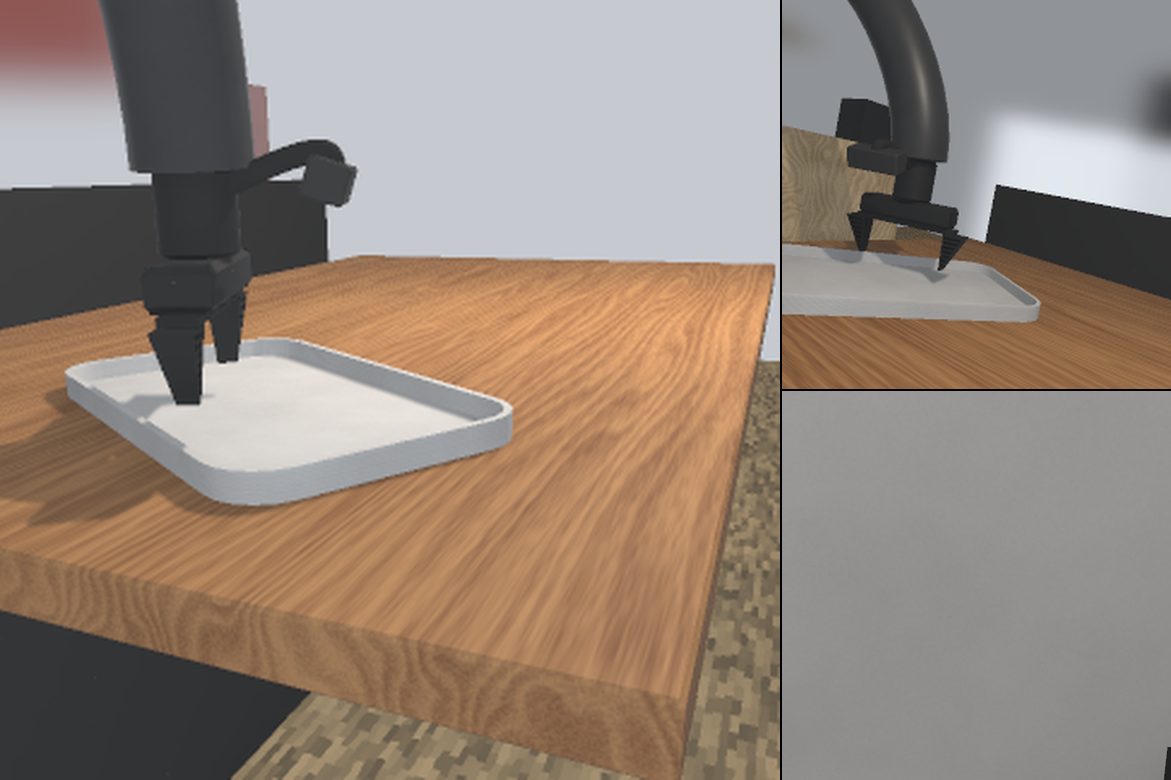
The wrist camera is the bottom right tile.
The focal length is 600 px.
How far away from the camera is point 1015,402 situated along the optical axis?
0.404ft

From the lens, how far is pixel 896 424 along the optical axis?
0.409 ft

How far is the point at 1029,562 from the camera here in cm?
13.4

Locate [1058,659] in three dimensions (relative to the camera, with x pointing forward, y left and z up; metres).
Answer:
(0.141, -0.019, -0.017)

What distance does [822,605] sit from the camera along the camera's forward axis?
0.450ft

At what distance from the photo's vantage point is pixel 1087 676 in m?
0.142

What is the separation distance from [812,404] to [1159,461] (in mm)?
73

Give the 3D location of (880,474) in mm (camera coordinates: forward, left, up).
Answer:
(128, 20, 23)

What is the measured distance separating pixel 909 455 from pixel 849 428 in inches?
0.53

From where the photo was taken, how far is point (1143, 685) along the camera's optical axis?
143 mm

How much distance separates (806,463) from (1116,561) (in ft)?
0.230

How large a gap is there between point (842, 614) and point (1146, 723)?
7.7cm

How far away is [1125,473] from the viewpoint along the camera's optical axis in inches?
5.03

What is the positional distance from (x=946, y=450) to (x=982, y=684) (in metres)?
0.055

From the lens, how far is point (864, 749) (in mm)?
149

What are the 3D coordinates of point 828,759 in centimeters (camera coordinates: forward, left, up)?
(15.0, 3.7, -4.3)

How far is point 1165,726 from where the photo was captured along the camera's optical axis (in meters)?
0.147
